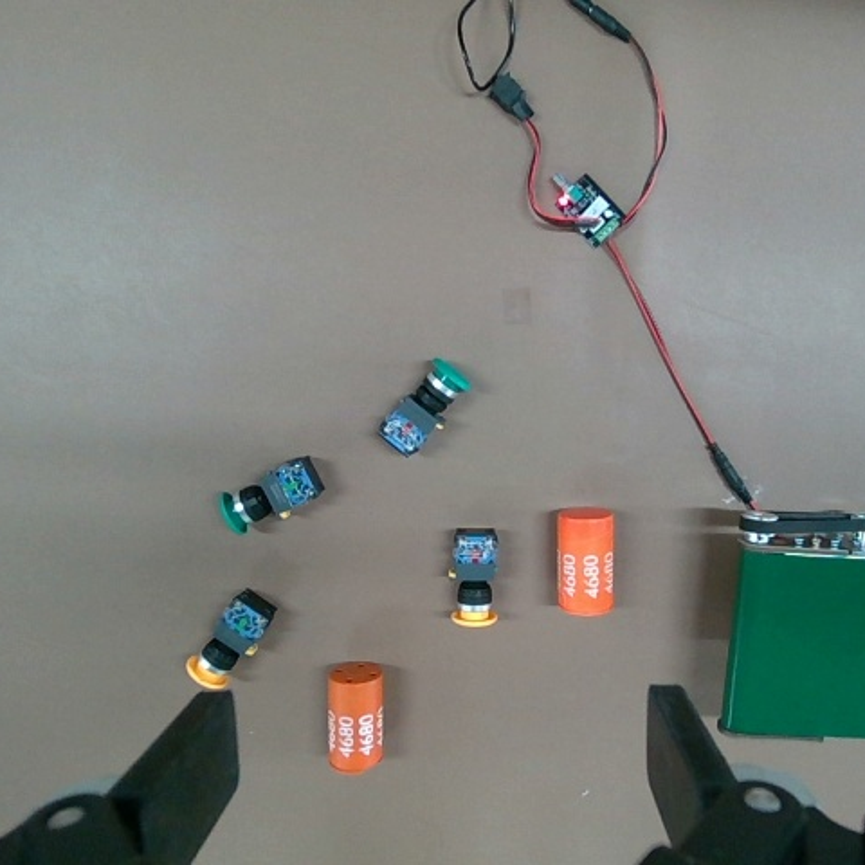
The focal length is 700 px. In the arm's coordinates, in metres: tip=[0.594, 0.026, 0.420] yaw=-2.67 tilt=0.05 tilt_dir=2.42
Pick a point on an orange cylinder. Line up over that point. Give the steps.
Orange cylinder: pixel (582, 527)
Spot straight below the gripper: (470, 447)
Gap right in the image ~ 0.089 m
Gap up in the image ~ -0.060 m
Image right, in the arm's axes = (cos(yaw), sin(yaw)) = (cos(-2.67), sin(-2.67)) = (-0.891, -0.454)
Image up, in the arm's axes = (-sin(yaw), cos(yaw)) = (0.454, -0.891)
Move = gap right * image right + gap up * image up = 0.089 * (-0.891, -0.454) + (-0.060) * (0.454, -0.891) = (-0.107, 0.013) m
Goal = tip + move = (0.594, 0.026) + (-0.107, 0.013) = (0.487, 0.039) m
Distance to move = sqrt((-0.107)**2 + 0.013**2) = 0.108 m
Lined up before moving (within 0.02 m)? 0.108 >= 0.02, so no
